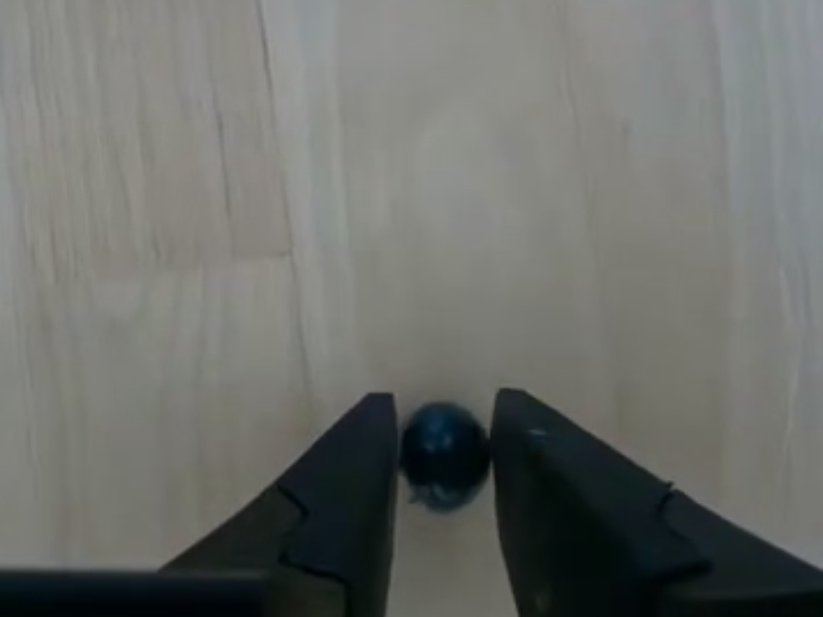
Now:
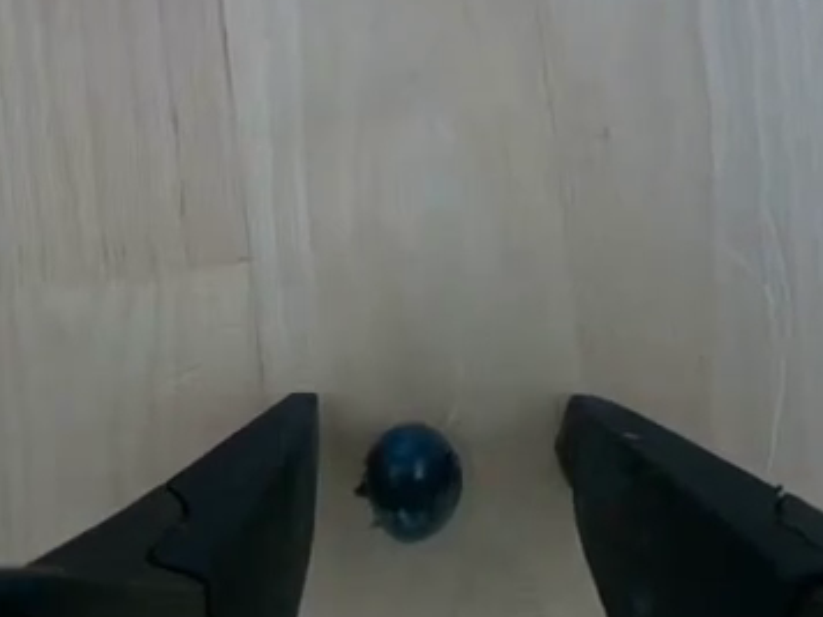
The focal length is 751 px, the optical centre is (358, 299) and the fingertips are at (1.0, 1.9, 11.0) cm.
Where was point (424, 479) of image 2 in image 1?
[455, 455]
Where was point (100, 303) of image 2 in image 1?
[150, 296]
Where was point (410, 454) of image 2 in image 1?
[440, 431]
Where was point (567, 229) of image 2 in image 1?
[590, 224]
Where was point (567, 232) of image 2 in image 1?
[590, 227]
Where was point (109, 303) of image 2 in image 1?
[159, 296]
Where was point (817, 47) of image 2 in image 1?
out of view
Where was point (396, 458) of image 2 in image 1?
[428, 435]
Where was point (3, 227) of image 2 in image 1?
[59, 223]
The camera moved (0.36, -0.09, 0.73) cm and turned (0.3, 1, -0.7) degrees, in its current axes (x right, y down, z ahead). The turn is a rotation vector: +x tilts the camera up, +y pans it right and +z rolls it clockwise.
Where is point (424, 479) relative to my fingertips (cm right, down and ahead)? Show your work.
Same point in image 1: (455, 455)
Lens distortion: small
With the camera's turn undone = (455, 455) rotated by (-0.3, -1, 0.7) degrees = (440, 460)
Disparity in y = 460 - 479 = -19 px
Pixels from centre = 460 - 299 = 161 px
Depth = (focal length × move down - pixels from centre × move ahead) / disparity = (751 × (-0.09) - 161 × 0.73) / (-19) = (-67.59 - 117.53) / (-19) = -185.12 / (-19) = 9.7 cm
Right of the camera = (x - centre x) × depth / focal length = (424 - 358) × 9.7 / 751 = 0.9 cm
Down from the camera = (y - centre y) × depth / focal length = (479 - 299) × 9.7 / 751 = 2.3 cm
From the fingertips = (right, down, depth) - fingertips = (0.9, 2.3, 9.7) - (1.0, 1.9, 11.0) = (-0.1, 0.4, -1.3) cm
Would the fingertips close on that exact spot? yes
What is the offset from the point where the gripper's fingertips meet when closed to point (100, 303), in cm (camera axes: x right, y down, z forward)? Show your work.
Same point in image 1: (150, 296)
Lens distortion: small
With the camera's turn undone = (150, 296) rotated by (-0.3, -1, 0.7) degrees = (136, 297)
Disparity in x = 136 - 100 = 36 px
Pixels from centre = 136 - 358 = -222 px
Depth = (focal length × move right - pixels from centre × move ahead) / disparity = (751 × 0.36 - (-222) × 0.73) / 36 = (270.36 - (-162.06)) / 36 = 432.42 / 36 = 12.0 cm
Right of the camera = (x - centre x) × depth / focal length = (100 - 358) × 12.0 / 751 = -4.1 cm
Down from the camera = (y - centre y) × depth / focal length = (303 - 299) × 12.0 / 751 = 0.1 cm
From the fingertips = (right, down, depth) - fingertips = (-4.1, 0.1, 12.0) - (1.0, 1.9, 11.0) = (-5.1, -1.8, 1.0) cm
Would the fingertips close on that exact spot? no
